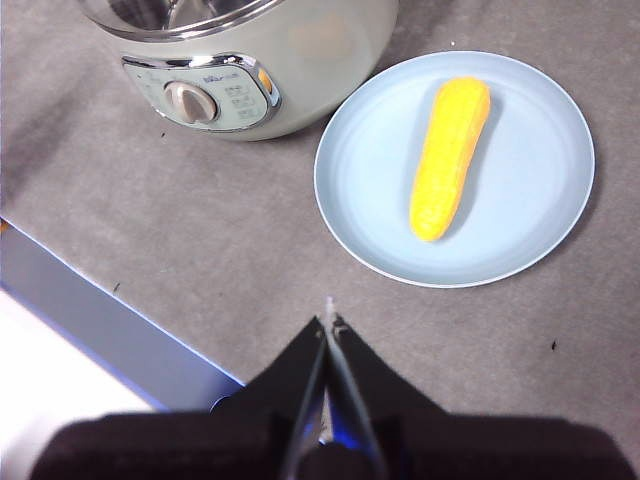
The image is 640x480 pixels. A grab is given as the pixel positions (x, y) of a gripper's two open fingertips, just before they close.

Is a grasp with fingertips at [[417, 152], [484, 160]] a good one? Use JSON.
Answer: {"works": true}

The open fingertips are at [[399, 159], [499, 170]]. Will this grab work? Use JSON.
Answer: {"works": true}

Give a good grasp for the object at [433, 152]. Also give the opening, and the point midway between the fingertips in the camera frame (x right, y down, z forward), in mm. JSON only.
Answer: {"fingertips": [[410, 160], [484, 174]], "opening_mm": 57, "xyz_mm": [91, -55, 346]}

